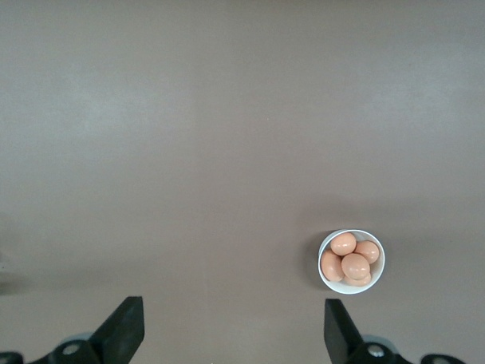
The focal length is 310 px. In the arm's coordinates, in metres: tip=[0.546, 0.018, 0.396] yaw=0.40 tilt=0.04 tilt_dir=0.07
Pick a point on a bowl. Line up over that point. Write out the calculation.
Bowl: at (339, 286)
Where the gripper would land: (241, 198)
Gap right in the picture: about 0.170 m
Gap up in the picture: about -0.155 m
Picture right, in the arm's axes = (cos(yaw), sin(yaw)) = (cos(0.40), sin(0.40)) = (0.921, 0.389)
Picture up, in the arm's axes = (-sin(yaw), cos(yaw)) = (-0.389, 0.921)
Move = gap right * picture right + gap up * picture up = 0.170 * (0.921, 0.389) + (-0.155) * (-0.389, 0.921) = (0.217, -0.077) m
Goal = tip + move = (0.546, 0.018) + (0.217, -0.077) = (0.763, -0.059) m
Length of the move = sqrt(0.217^2 + (-0.077)^2) = 0.230 m
Already lined up (within 0.02 m)? 0.230 >= 0.02, so no
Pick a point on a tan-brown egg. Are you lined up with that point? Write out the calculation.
Tan-brown egg: at (365, 247)
Where the gripper would land: (241, 198)
Gap right in the picture: about 0.215 m
Gap up in the picture: about -0.085 m
Picture right, in the arm's axes = (cos(yaw), sin(yaw)) = (cos(0.40), sin(0.40)) = (0.921, 0.389)
Picture up, in the arm's axes = (-sin(yaw), cos(yaw)) = (-0.389, 0.921)
Move = gap right * picture right + gap up * picture up = 0.215 * (0.921, 0.389) + (-0.085) * (-0.389, 0.921) = (0.231, 0.005) m
Goal = tip + move = (0.546, 0.018) + (0.231, 0.005) = (0.777, 0.023) m
Length of the move = sqrt(0.231^2 + 0.005^2) = 0.231 m
Lined up (within 0.02 m)? 0.231 >= 0.02, so no
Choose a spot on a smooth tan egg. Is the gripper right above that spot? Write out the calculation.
Smooth tan egg: at (330, 261)
Where the gripper would land: (241, 198)
Gap right in the picture: about 0.154 m
Gap up in the picture: about -0.109 m
Picture right, in the arm's axes = (cos(yaw), sin(yaw)) = (cos(0.40), sin(0.40)) = (0.921, 0.389)
Picture up, in the arm's axes = (-sin(yaw), cos(yaw)) = (-0.389, 0.921)
Move = gap right * picture right + gap up * picture up = 0.154 * (0.921, 0.389) + (-0.109) * (-0.389, 0.921) = (0.184, -0.040) m
Goal = tip + move = (0.546, 0.018) + (0.184, -0.040) = (0.730, -0.022) m
Length of the move = sqrt(0.184^2 + (-0.040)^2) = 0.188 m
Lined up (within 0.02 m)? 0.188 >= 0.02, so no
